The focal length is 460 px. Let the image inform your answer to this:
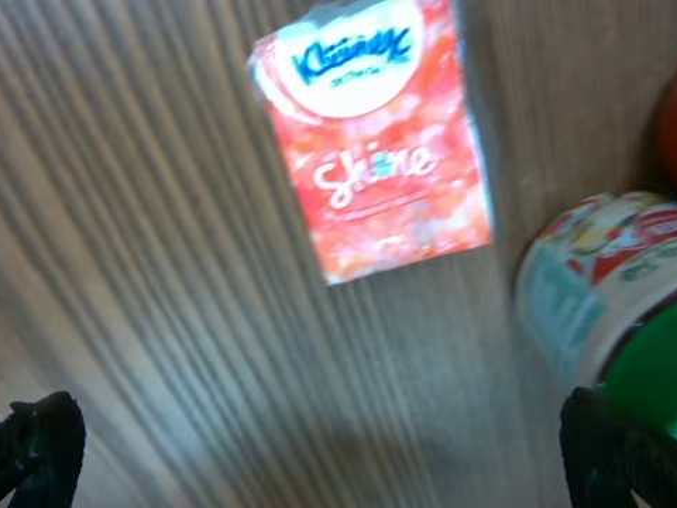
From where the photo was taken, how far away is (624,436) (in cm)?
7.7

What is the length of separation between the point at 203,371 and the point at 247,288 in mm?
45

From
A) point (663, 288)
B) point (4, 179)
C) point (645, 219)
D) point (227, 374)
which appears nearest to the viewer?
point (663, 288)

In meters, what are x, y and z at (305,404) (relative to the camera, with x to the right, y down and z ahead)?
(-0.014, 0.065, 0.197)

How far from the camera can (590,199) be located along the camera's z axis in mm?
156

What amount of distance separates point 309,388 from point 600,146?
0.466 feet

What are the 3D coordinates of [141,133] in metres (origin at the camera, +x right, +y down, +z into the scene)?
(-0.064, -0.039, 0.148)

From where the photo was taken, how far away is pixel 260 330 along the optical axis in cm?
18.1

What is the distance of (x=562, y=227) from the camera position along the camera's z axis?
15.2cm

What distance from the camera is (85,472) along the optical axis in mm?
213

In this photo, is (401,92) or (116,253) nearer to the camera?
(401,92)

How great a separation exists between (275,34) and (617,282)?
0.11 m

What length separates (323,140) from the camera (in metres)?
0.12

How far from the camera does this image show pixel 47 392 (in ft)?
0.63

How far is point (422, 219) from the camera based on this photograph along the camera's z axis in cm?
13.4

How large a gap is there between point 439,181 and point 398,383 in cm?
9.9

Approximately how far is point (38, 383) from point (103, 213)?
87 millimetres

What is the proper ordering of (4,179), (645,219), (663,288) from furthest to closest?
(4,179) > (645,219) > (663,288)

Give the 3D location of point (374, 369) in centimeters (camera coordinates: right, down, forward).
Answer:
(1.5, 4.8, 19.0)

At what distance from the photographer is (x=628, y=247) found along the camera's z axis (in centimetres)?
12.4

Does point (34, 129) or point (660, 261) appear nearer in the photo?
point (660, 261)

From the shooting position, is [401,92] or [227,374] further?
[227,374]

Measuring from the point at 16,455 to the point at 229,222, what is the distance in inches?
3.84
